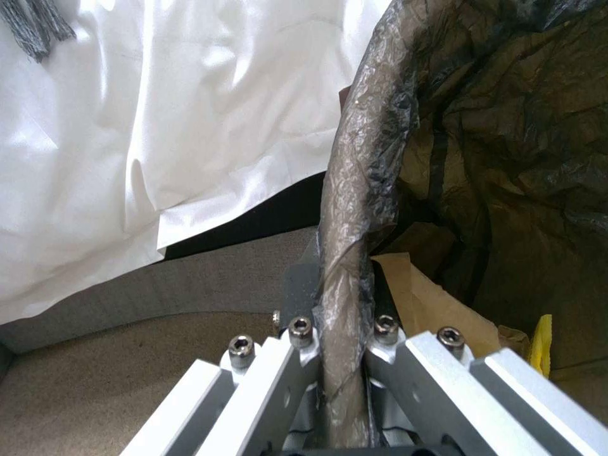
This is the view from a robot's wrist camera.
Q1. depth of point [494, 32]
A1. 14.6 centimetres

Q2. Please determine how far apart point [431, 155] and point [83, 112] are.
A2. 32.6 centimetres

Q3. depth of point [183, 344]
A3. 59.1 centimetres

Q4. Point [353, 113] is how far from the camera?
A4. 11.5 centimetres

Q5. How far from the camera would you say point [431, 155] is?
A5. 19.9 centimetres

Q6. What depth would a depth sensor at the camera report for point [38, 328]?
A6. 64.1 centimetres

